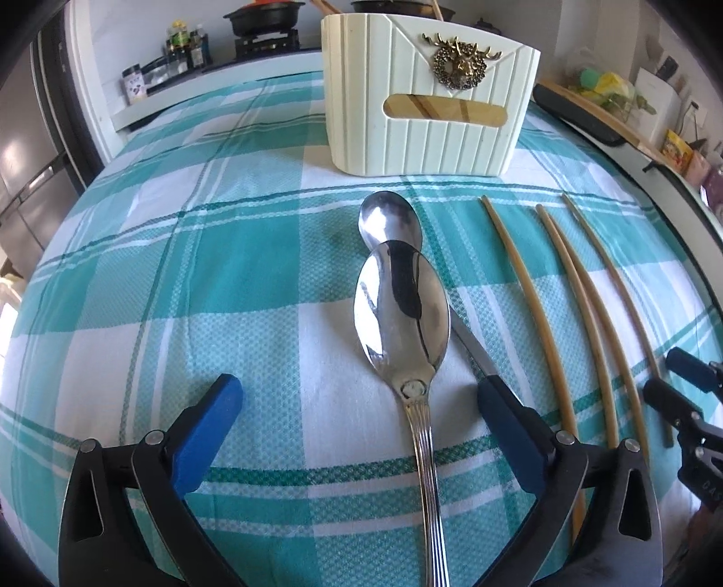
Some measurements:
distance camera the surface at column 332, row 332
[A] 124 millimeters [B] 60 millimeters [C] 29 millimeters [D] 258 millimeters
A
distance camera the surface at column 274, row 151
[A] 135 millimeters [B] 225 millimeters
B
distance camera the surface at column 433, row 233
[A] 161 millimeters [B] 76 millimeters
A
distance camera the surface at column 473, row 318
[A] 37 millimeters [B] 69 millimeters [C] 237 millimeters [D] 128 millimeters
D
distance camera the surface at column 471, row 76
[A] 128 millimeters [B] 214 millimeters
A
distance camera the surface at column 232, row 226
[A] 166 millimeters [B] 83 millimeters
A
